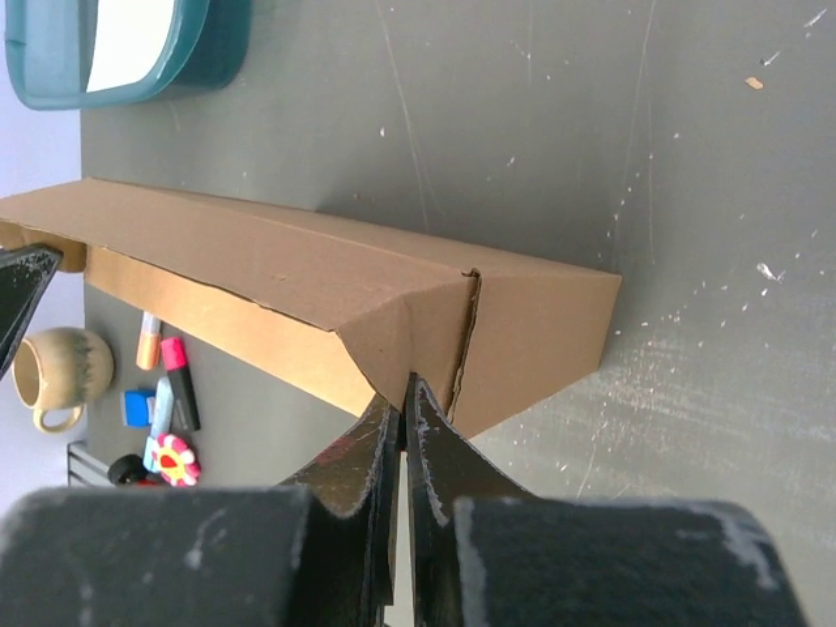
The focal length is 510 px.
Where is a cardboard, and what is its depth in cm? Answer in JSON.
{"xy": [337, 306], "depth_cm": 14.5}
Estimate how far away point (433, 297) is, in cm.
15.6
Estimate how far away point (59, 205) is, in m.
0.27
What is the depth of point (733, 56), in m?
0.26
